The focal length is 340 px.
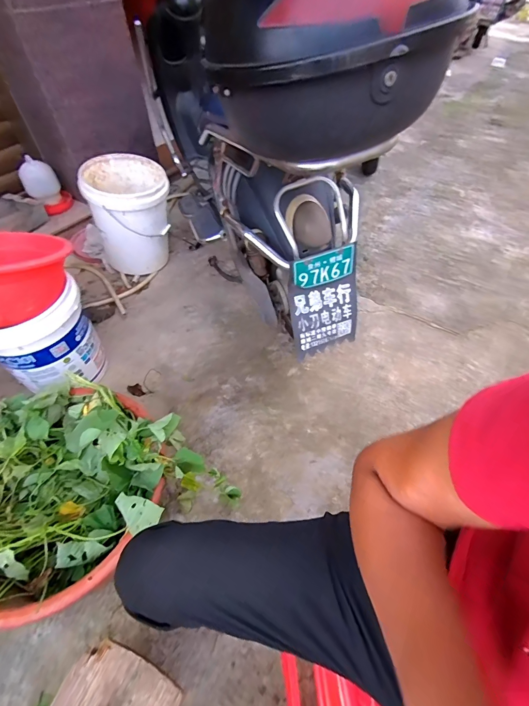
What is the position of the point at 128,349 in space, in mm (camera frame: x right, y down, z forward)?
(-538, -14, 1327)

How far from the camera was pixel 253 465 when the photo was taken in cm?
102.8

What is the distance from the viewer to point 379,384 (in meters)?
1.23

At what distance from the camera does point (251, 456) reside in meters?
1.04

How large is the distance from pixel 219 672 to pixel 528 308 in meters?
1.77

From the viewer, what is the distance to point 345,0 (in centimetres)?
37.7

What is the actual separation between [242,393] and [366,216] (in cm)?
135.3

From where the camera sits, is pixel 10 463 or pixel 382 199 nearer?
pixel 10 463

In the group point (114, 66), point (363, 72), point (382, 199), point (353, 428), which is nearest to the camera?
point (363, 72)

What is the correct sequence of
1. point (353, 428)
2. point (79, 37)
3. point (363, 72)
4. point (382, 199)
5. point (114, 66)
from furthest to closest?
point (382, 199), point (114, 66), point (79, 37), point (353, 428), point (363, 72)

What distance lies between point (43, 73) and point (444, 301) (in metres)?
1.84

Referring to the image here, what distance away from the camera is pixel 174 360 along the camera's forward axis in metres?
1.25

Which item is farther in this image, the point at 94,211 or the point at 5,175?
the point at 5,175

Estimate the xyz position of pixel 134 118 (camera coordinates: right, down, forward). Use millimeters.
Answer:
(-602, -1091, 1564)

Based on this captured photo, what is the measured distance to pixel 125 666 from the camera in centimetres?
49.8

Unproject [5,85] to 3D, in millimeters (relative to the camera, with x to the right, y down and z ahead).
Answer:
(-1026, -1061, 1334)

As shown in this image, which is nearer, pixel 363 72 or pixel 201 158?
pixel 363 72

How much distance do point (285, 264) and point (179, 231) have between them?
112.2 centimetres

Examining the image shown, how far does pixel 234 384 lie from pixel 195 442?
0.809 ft

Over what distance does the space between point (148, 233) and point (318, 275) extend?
84.9 centimetres

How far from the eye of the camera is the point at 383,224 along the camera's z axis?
1892mm

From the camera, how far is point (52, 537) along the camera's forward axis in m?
0.77

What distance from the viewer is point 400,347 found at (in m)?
1.34
